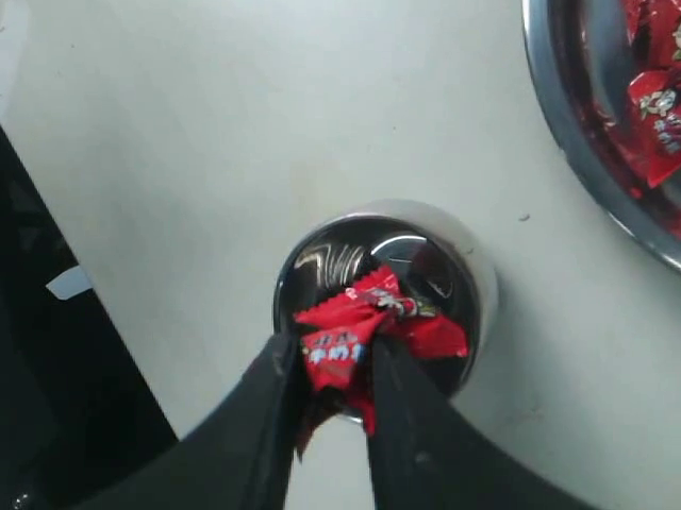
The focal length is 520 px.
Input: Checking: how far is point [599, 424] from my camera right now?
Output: ~222 millimetres
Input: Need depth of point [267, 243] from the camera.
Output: ~268 millimetres
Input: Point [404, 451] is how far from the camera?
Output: ~71 millimetres
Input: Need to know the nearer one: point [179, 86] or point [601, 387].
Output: point [601, 387]
